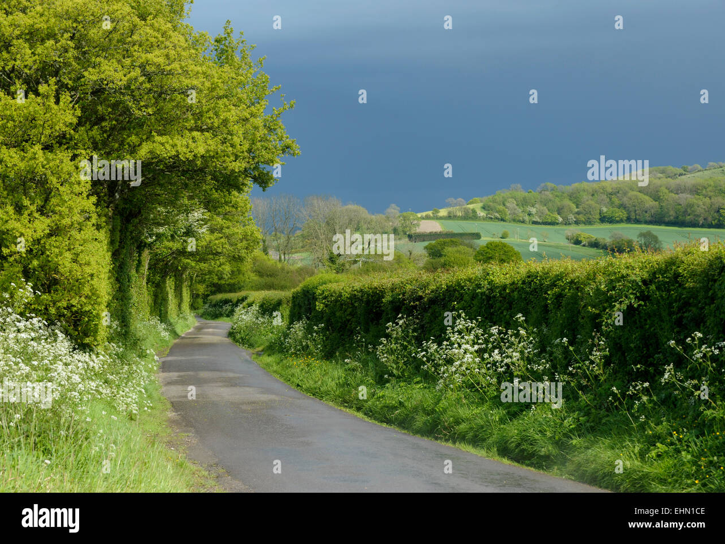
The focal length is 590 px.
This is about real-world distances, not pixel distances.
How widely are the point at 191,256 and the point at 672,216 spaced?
5326 cm

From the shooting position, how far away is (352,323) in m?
19.6

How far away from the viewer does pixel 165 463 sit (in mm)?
7734

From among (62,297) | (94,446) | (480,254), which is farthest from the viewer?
(480,254)

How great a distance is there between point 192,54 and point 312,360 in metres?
10.5

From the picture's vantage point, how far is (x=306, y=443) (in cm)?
1007

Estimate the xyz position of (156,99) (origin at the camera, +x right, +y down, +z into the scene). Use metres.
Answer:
(-5.82, -4.89, 16.76)

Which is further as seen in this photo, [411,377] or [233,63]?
[233,63]

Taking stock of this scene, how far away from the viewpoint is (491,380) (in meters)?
11.1

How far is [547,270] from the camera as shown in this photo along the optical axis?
11.2 m

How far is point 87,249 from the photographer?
548 inches

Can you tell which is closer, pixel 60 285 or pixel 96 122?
pixel 60 285

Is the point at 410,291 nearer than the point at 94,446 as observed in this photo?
No

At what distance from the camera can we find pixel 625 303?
8862 millimetres

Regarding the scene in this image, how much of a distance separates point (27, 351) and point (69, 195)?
534 cm

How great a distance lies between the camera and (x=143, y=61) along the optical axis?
15610 millimetres

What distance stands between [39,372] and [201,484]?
299 centimetres

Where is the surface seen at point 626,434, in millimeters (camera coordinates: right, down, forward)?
(3528, 2175, 7893)

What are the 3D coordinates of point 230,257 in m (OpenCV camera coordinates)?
(-11.24, -1.26, 50.55)

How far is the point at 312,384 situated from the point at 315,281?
1053cm

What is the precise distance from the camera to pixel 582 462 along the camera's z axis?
25.9 ft

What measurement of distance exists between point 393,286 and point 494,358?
21.0 feet

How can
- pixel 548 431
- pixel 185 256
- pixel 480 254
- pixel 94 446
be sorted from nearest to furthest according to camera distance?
pixel 94 446, pixel 548 431, pixel 185 256, pixel 480 254
